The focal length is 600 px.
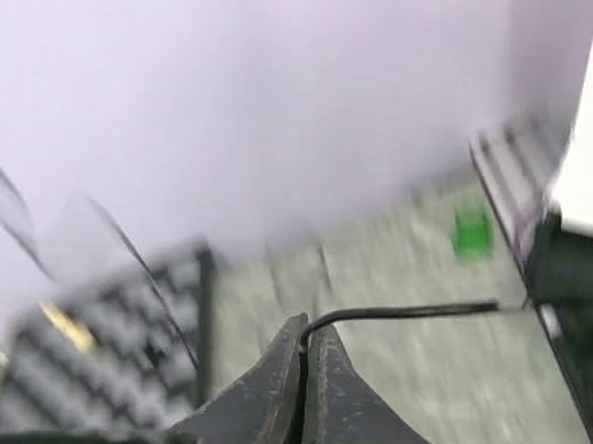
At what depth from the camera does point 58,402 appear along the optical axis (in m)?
0.701

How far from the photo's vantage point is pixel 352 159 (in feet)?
2.332

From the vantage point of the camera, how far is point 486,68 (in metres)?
0.643

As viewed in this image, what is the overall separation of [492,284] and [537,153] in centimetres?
18.0

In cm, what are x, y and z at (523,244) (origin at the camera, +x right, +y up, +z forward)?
(22.7, -2.3, 57.8)

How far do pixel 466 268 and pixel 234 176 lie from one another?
0.962 feet

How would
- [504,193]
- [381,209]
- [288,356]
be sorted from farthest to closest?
[381,209] → [504,193] → [288,356]

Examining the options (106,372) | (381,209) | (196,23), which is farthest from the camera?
(381,209)

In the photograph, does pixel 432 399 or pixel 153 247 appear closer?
pixel 432 399

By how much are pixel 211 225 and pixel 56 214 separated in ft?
0.601

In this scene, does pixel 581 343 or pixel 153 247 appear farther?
pixel 153 247

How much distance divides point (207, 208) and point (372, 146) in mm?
216

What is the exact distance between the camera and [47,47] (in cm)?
60.0

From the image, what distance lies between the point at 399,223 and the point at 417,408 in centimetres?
23.2

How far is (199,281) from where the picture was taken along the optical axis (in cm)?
73.4

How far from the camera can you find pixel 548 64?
644 millimetres

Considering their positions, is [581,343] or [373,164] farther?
[373,164]

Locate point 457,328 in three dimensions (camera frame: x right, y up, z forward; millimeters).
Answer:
(152, -101, 548)

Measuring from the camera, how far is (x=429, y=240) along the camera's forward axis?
63.7 cm

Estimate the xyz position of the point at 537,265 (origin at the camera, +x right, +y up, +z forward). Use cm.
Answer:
(16.5, -3.0, 39.4)

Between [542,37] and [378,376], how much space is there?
394 mm

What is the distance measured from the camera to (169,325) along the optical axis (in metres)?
0.704

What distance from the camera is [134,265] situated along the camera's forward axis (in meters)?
0.799
